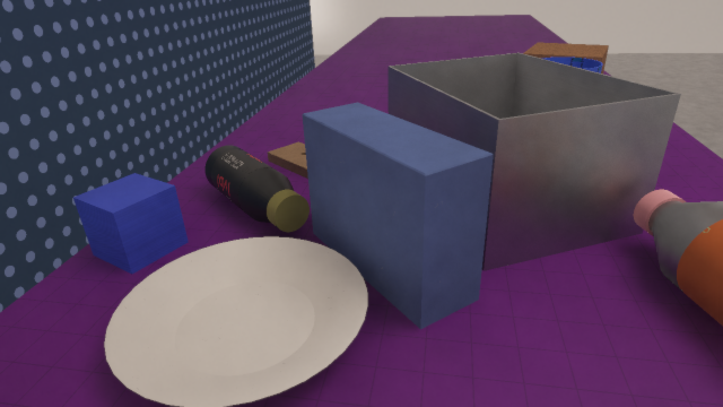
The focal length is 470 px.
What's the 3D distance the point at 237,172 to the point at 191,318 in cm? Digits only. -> 14
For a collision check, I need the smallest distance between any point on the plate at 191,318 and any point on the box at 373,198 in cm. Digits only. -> 1
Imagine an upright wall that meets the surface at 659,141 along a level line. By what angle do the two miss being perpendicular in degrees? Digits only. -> 90
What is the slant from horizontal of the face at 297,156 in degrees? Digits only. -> 0
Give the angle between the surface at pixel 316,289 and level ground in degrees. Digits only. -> 29
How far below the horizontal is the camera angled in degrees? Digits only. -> 27
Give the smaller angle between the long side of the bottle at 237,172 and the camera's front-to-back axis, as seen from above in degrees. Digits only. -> 37
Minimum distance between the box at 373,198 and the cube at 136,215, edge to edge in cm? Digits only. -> 10
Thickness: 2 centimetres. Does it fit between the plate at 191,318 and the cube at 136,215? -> yes
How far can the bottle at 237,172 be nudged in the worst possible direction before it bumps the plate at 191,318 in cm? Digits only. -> 2
